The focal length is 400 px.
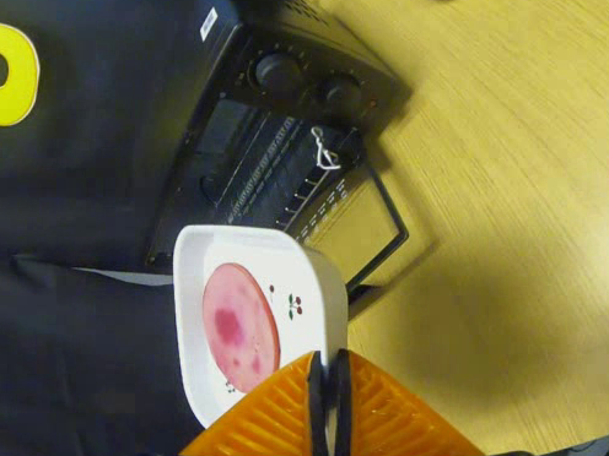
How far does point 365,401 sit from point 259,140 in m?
0.39

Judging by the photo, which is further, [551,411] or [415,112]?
[415,112]

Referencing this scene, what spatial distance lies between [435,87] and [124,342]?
2.326 ft

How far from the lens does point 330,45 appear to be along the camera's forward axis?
29.3cm

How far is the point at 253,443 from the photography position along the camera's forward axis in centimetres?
9.0

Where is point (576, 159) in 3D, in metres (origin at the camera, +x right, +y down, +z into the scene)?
(0.187, -0.050, 0.222)

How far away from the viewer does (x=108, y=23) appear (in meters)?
0.57

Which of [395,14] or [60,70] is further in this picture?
[60,70]

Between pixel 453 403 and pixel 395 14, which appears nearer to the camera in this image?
pixel 453 403

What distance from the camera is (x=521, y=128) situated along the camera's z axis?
26.3cm

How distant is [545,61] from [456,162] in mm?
127

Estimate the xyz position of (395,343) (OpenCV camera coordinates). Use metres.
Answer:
(0.081, 0.124, 0.344)

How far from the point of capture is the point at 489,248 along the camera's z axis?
0.916 feet

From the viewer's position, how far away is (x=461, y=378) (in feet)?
0.90

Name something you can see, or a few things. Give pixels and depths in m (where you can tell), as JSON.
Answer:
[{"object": "white square plate", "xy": [310, 269]}, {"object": "black toaster oven", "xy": [283, 96], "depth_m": 0.300}]

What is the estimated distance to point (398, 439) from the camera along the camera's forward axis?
88 mm

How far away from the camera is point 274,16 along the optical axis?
0.954 feet

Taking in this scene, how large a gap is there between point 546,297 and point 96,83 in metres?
0.83
